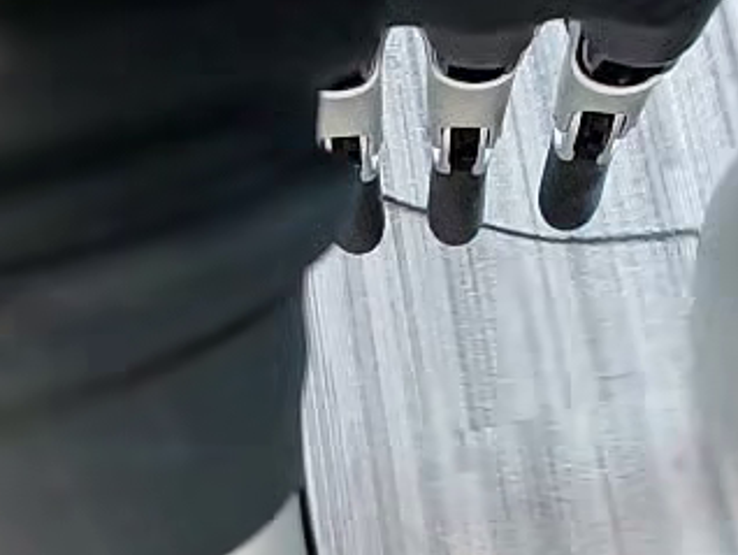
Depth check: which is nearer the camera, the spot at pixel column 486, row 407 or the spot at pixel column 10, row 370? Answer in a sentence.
Pretty sure it's the spot at pixel column 10, row 370.
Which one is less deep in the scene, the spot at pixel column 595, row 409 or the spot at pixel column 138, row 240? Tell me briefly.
Closer: the spot at pixel column 138, row 240
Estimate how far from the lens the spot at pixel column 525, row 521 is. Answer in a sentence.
The depth is 62.5 centimeters.
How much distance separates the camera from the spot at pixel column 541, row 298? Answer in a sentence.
That's 63.5 centimeters.
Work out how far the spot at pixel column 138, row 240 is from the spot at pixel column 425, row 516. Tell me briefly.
approx 67.0 centimeters
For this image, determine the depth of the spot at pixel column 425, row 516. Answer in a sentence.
The depth is 67.7 centimeters.
